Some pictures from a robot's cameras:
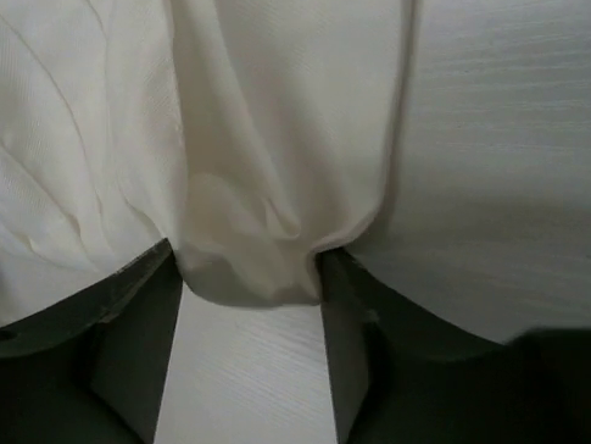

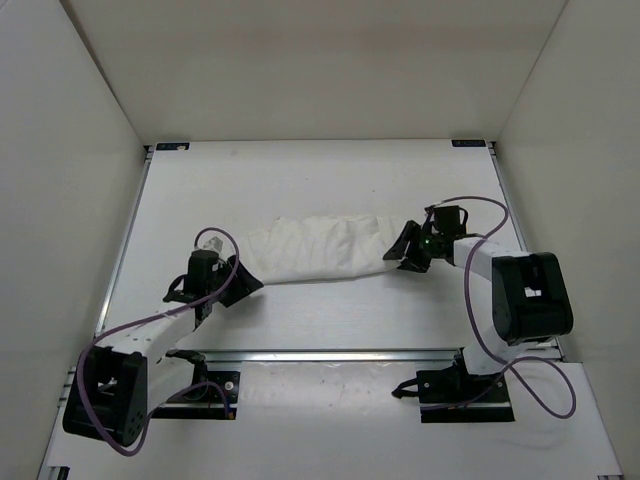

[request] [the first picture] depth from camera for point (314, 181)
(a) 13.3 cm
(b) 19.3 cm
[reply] (a) 13.3 cm
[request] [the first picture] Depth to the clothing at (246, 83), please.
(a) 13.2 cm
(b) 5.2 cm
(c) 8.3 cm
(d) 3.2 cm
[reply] (a) 13.2 cm
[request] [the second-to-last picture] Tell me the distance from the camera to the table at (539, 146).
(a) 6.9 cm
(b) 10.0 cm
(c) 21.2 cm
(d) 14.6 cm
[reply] (b) 10.0 cm
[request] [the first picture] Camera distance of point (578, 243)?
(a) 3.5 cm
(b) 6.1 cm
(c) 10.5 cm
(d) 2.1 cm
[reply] (c) 10.5 cm
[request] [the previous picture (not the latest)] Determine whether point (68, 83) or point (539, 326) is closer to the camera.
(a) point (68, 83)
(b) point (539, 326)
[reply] (b) point (539, 326)
